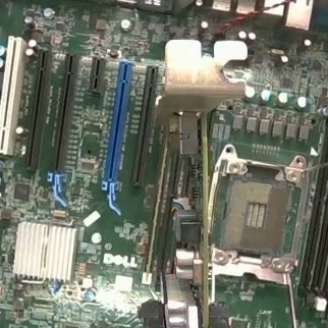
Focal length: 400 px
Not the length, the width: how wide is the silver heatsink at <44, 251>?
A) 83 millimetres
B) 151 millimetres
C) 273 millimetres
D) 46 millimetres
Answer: D
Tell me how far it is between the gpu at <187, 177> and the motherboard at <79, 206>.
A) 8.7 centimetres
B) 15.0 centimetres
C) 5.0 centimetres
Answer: A
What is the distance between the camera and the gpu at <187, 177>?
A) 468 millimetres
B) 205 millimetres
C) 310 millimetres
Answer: C
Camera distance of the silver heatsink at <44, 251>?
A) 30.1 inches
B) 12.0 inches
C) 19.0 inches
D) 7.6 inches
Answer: B
